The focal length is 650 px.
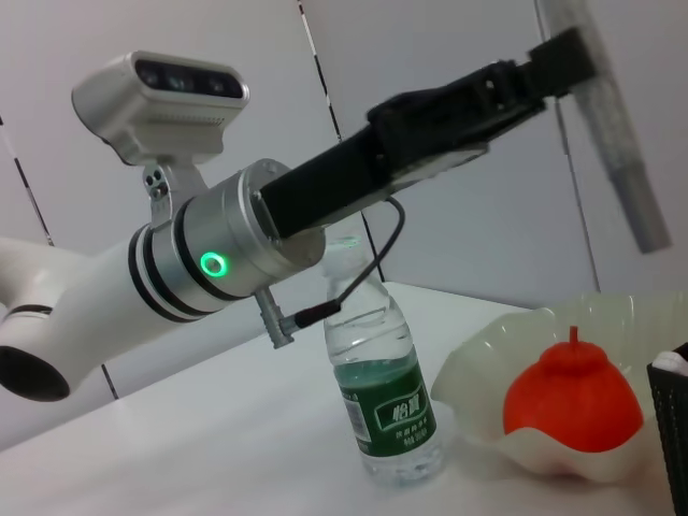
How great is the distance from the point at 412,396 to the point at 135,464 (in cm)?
32.6

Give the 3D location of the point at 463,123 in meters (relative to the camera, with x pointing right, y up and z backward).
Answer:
(0.047, 0.057, -0.272)

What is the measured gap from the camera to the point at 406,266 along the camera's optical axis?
0.918 meters

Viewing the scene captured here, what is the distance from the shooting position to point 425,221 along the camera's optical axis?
835mm

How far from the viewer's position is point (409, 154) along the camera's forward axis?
0.277m

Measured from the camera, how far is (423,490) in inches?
17.83

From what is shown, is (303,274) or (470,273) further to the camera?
(303,274)

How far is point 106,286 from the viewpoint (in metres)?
0.348

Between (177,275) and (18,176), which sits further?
(18,176)

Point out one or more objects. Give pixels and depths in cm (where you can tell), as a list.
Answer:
- pale fruit plate [478, 376]: 49.9 cm
- knife [613, 141]
- bottle [382, 403]: 44.1 cm
- orange [570, 392]: 41.0 cm

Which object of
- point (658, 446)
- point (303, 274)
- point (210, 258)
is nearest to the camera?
point (210, 258)

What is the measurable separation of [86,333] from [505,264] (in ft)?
1.589

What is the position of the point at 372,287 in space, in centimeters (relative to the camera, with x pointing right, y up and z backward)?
(1.5, -1.9, -44.4)

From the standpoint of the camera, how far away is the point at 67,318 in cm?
36.5

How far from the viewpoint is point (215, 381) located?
0.792m

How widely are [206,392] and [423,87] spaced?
1.408ft

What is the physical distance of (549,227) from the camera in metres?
0.645

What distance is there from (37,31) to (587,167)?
63.3 centimetres
